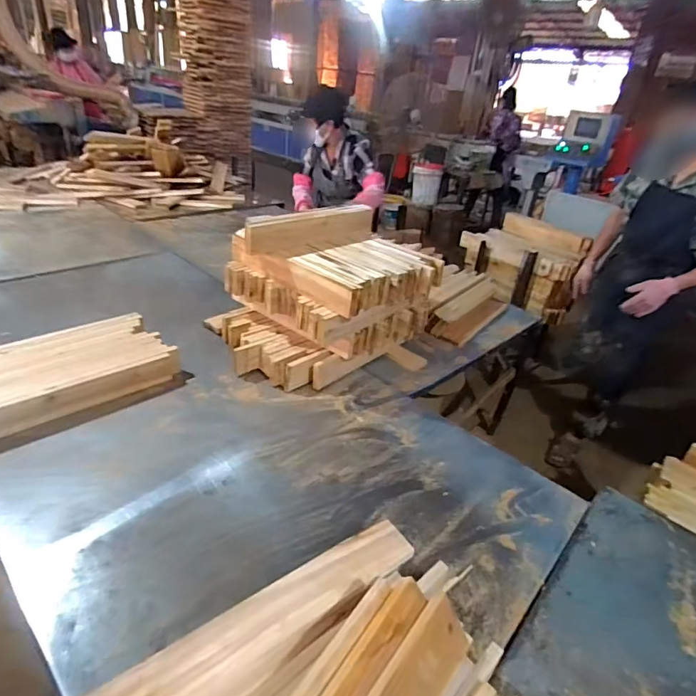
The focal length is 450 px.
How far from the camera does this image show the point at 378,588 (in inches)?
24.89

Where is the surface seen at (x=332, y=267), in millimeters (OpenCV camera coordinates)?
(-41, -221, 1229)

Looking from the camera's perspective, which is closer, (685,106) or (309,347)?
(309,347)

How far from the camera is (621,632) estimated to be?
2.541 feet

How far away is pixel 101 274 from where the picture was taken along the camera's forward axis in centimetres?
187.8

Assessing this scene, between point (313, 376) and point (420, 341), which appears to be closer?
point (313, 376)

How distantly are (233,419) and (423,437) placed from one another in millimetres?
508

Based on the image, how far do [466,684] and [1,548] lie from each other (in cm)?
78.1

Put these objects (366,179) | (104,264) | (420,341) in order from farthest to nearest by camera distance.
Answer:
(366,179)
(104,264)
(420,341)

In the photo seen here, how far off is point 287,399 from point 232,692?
750 mm

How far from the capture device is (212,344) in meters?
1.46

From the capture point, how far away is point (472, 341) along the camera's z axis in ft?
5.87

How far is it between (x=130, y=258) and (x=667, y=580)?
2117 millimetres

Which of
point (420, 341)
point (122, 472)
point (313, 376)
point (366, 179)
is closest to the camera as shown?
point (122, 472)

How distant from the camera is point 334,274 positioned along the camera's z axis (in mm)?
1193

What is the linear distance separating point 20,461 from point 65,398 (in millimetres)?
163

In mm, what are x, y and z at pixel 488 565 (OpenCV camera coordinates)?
(273, 421, 870)

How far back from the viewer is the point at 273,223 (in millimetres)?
1285

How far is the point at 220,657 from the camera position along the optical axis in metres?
0.61

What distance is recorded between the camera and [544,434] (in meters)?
2.52

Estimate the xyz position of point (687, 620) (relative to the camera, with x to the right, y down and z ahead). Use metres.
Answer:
(0.619, 0.495, 0.816)

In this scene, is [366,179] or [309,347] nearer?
[309,347]

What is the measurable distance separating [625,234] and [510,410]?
103.3cm
